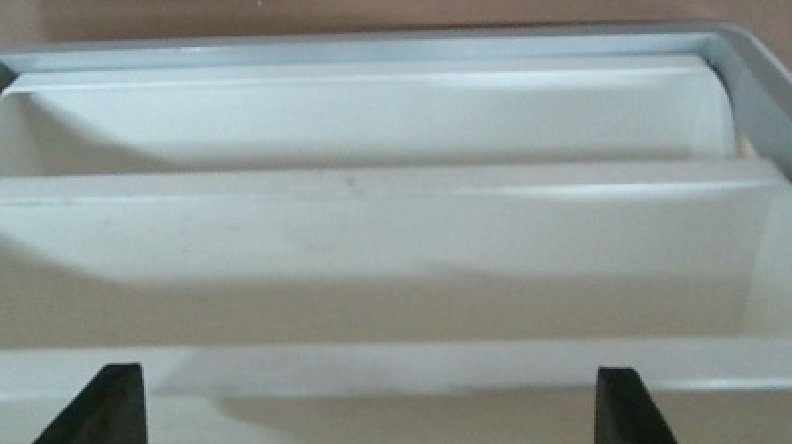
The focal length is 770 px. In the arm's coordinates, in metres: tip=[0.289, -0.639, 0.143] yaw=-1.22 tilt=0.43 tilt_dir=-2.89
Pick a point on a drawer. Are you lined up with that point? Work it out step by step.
Drawer: pixel (374, 373)
Going straight down, the gripper lands at: (370, 410)
Error right in the picture ≈ 0.002 m
Error up in the picture ≈ 0.016 m
Picture right, in the arm's axes = (cos(yaw), sin(yaw)) = (cos(-1.22), sin(-1.22)) = (0.344, -0.939)
Picture up, in the arm's axes = (-sin(yaw), cos(yaw)) = (0.939, 0.344)
Move = error right * picture right + error up * picture up = 0.002 * (0.344, -0.939) + 0.016 * (0.939, 0.344) = (0.016, 0.004) m
New position = tip + move = (0.289, -0.639) + (0.016, 0.004) = (0.305, -0.635) m
Length of the move = sqrt(0.016^2 + 0.004^2) = 0.016 m
Lined up (within 0.02 m)? 0.016 < 0.02, so yes
